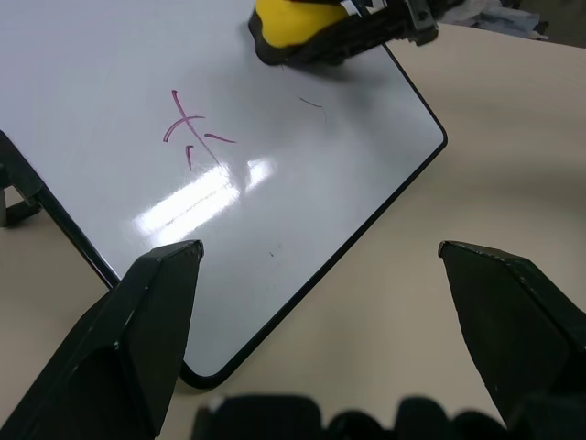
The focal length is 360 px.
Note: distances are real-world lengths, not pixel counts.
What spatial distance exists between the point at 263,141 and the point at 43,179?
10.9 centimetres

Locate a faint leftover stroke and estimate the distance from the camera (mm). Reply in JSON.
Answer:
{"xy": [312, 104], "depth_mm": 237}

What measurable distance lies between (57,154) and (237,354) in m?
0.117

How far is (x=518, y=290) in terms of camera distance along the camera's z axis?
0.069m

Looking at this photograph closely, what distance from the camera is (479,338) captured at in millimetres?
82

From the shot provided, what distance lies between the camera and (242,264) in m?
0.180

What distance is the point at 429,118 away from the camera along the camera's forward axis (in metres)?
0.311

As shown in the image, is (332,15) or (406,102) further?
(406,102)

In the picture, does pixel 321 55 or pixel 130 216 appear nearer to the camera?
pixel 130 216

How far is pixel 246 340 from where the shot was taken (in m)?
0.171

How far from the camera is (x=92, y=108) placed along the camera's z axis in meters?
0.161

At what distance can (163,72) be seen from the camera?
0.186 meters

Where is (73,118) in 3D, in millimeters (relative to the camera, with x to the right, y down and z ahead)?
(-95, -46, 156)

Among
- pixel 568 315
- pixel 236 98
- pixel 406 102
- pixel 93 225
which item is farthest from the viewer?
pixel 406 102

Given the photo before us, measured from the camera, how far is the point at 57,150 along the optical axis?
149mm

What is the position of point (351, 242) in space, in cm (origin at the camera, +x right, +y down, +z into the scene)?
(3.6, 1.1, 22.1)

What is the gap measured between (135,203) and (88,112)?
4.6cm

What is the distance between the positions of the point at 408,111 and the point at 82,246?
257mm
